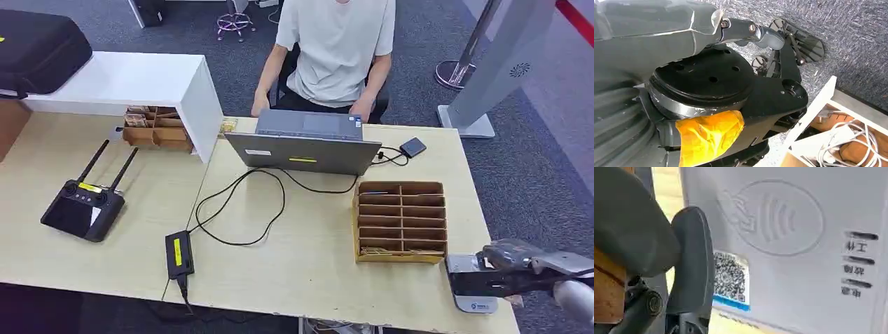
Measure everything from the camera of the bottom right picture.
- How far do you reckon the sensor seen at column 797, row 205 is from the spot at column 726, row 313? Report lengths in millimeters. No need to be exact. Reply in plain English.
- The distance is about 60 mm.
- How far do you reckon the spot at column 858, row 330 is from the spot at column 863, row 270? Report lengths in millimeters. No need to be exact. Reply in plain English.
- The distance is about 23 mm.
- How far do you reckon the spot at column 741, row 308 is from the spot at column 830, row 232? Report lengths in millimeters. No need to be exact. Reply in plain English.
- The distance is about 52 mm.
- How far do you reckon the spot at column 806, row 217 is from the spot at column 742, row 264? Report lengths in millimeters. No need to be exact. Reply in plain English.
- The distance is about 34 mm.
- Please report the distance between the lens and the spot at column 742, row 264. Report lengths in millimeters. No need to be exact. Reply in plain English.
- It's about 145 mm away.
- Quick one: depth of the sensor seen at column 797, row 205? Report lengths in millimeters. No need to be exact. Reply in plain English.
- Around 124 mm.
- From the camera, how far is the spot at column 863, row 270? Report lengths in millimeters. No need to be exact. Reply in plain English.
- Looks like 121 mm.
